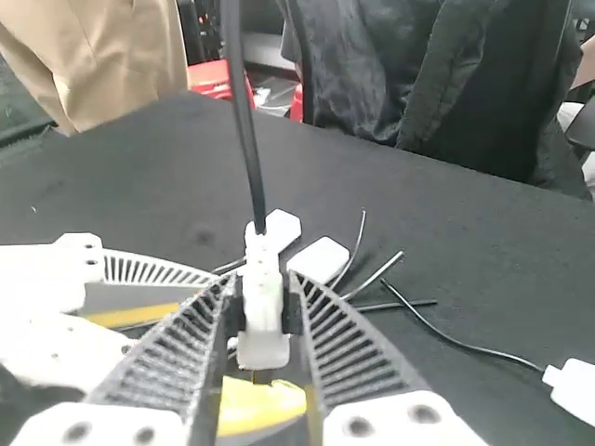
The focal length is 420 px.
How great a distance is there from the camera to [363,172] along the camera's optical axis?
18.86 inches

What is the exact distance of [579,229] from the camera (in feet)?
1.218

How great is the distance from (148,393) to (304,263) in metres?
0.269

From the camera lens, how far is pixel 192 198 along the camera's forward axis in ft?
1.552

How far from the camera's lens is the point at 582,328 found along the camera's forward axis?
29.4 cm

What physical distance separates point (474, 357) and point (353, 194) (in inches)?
8.17

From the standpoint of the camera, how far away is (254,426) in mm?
135

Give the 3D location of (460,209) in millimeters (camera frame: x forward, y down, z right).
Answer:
(410, -7, 163)

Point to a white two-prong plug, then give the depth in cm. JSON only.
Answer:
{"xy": [260, 315], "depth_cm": 12.0}

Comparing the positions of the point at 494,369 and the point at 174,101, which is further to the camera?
the point at 174,101

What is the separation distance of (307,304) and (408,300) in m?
0.238

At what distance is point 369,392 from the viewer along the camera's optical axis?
83 millimetres

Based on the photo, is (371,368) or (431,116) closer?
(371,368)

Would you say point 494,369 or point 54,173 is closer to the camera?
point 494,369

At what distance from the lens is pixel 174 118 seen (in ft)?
2.151

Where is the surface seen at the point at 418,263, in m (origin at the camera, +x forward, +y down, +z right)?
(0.359, 0.039, 0.108)

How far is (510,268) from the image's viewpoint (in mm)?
344
